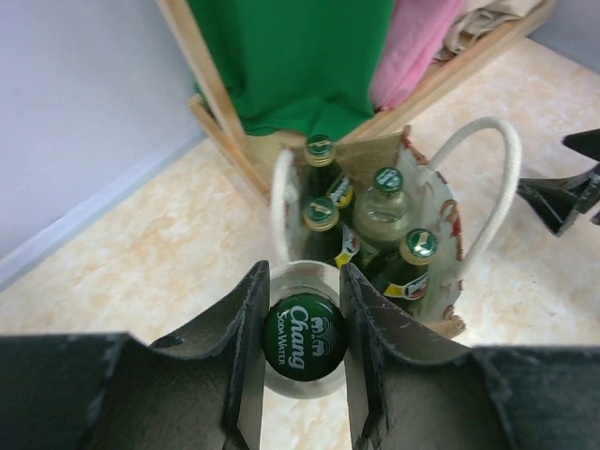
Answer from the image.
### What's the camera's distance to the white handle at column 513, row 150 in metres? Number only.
0.242

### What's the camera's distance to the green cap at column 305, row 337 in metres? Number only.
0.111

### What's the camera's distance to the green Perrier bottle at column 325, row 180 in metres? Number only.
0.365

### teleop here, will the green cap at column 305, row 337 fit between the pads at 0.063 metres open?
yes

